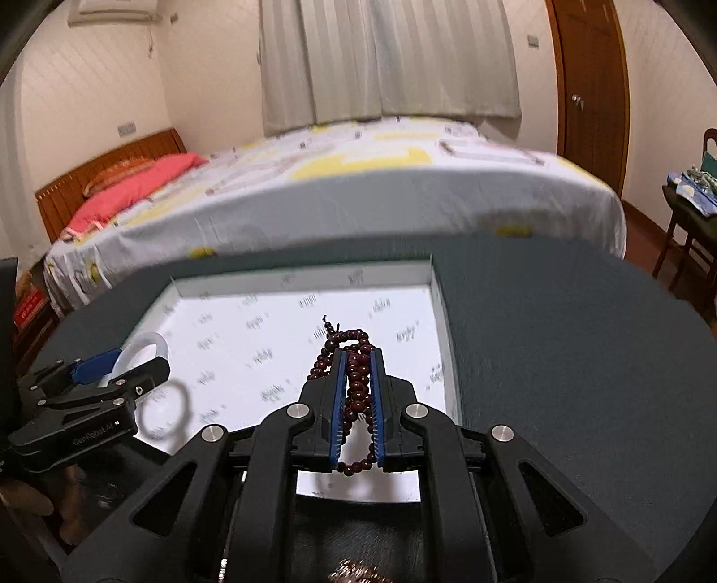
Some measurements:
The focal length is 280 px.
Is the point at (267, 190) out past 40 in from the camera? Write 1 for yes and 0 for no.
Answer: 0
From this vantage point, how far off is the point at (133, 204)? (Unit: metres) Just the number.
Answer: 0.888
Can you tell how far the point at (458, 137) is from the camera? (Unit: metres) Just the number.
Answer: 0.702
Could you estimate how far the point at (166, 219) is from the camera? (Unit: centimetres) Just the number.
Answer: 49.3
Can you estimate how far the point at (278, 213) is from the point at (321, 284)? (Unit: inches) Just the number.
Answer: 8.7
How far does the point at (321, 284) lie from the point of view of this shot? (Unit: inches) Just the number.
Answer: 11.3
